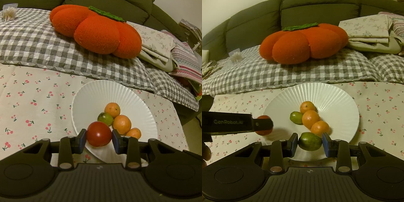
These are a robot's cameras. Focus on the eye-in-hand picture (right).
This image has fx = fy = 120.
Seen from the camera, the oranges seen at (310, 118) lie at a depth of 23.0 centimetres.
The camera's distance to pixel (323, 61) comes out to 38.2 centimetres.
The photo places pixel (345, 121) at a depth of 22.2 centimetres.
